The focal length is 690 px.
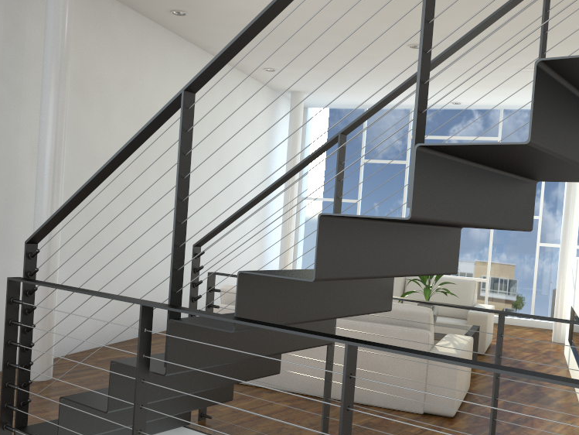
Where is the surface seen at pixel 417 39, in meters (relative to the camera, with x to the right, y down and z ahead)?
(0.96, -1.33, 5.26)

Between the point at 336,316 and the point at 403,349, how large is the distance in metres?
0.76

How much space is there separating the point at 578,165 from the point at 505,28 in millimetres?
3385

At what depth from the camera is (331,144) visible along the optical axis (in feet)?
9.00

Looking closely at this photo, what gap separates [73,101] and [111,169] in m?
2.36

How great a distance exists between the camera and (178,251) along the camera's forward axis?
1996mm

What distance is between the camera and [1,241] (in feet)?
12.5

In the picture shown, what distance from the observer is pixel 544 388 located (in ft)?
14.8

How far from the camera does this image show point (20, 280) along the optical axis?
231cm

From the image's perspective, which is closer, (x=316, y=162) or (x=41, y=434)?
(x=41, y=434)

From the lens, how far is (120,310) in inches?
196

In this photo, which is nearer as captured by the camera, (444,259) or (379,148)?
(444,259)

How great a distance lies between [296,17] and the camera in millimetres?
4873

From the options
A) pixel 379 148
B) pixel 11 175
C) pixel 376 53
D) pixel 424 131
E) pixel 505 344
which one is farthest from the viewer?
pixel 379 148

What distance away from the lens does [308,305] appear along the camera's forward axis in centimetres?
211

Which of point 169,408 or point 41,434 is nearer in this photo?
point 41,434

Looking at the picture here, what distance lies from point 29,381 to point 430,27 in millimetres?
1800

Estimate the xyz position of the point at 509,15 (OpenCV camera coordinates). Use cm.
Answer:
(143, -130, 456)

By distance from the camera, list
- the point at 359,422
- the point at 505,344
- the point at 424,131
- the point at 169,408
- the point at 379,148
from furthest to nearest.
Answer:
the point at 379,148, the point at 505,344, the point at 359,422, the point at 169,408, the point at 424,131

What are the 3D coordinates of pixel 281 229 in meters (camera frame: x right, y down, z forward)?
(-0.09, 0.13, 7.62)

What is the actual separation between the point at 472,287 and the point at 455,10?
2659 mm

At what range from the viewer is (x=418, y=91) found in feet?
5.10

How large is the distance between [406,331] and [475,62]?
3.02 metres
